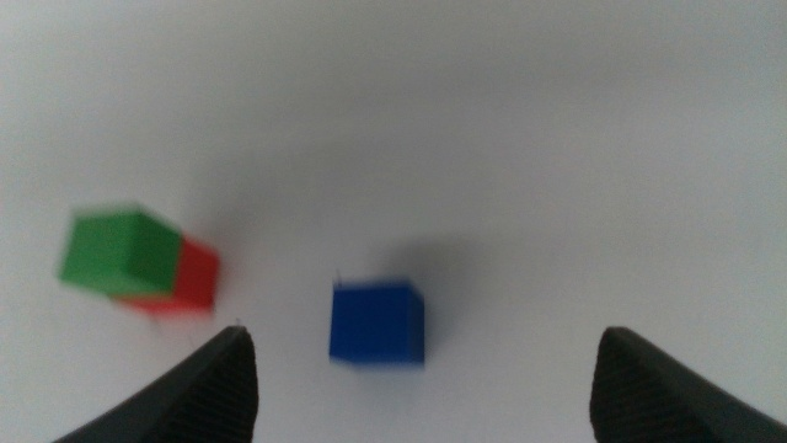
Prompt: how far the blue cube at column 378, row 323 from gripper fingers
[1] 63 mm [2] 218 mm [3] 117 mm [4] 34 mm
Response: [2]

